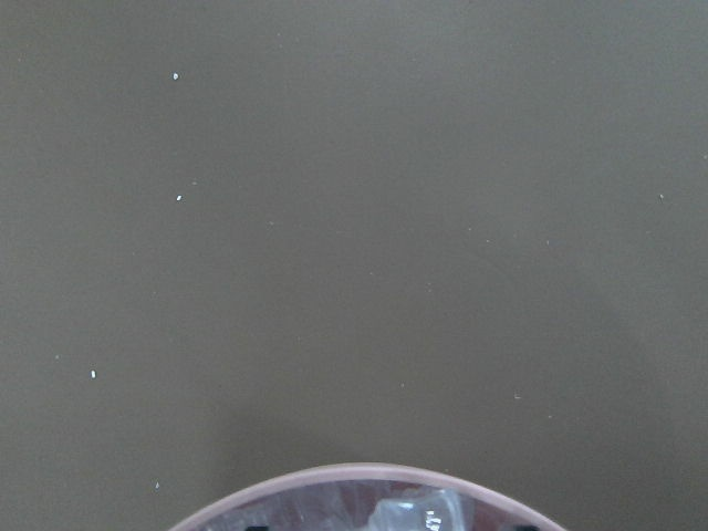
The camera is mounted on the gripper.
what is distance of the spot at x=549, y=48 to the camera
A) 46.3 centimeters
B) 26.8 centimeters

B

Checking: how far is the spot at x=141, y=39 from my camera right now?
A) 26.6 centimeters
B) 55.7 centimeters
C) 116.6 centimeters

A

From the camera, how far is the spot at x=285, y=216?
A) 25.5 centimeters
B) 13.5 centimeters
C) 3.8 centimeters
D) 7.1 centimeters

A

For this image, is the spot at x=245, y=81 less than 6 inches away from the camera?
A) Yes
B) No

B

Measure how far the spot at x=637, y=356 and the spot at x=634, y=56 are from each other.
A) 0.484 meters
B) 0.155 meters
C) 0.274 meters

B

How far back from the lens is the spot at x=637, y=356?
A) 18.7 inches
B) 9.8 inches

B

